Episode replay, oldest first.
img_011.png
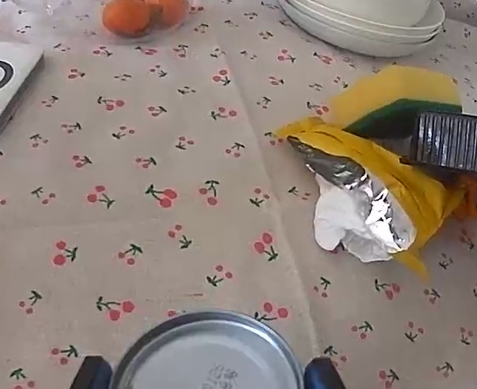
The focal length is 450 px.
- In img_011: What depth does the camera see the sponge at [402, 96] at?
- roughly 258 mm
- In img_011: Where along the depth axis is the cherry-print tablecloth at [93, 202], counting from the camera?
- roughly 242 mm
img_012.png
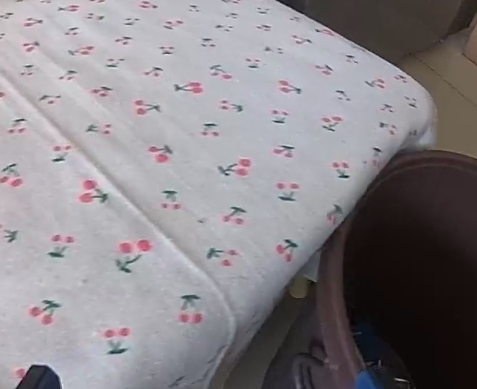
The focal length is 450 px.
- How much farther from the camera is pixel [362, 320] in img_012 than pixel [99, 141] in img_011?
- 239 mm
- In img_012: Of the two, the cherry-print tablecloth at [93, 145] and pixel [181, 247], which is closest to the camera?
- pixel [181, 247]
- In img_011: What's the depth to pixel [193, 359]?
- roughly 108 mm
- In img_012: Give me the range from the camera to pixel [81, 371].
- roughly 154 mm
